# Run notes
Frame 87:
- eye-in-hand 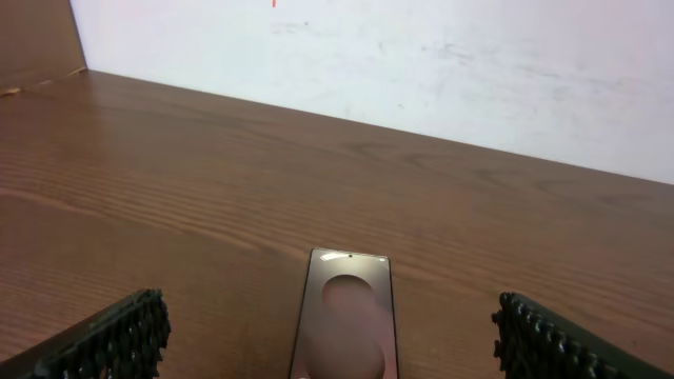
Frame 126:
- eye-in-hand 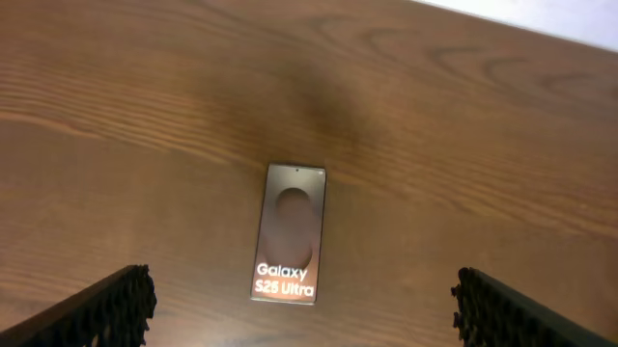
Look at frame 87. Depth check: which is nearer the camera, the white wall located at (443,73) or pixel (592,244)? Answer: It looks like pixel (592,244) is nearer.
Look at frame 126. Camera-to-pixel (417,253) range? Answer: Roughly 0.400 metres.
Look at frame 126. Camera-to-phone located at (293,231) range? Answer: Its depth is about 0.381 metres.
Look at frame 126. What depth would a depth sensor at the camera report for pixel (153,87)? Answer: Its depth is about 0.414 metres.
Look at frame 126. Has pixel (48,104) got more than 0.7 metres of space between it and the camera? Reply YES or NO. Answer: NO
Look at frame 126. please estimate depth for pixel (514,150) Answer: Roughly 0.464 metres from the viewpoint.
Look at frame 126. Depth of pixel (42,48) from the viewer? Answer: 0.408 metres, roughly.
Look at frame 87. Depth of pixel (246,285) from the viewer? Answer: Pixel (246,285) sits about 0.289 metres away.
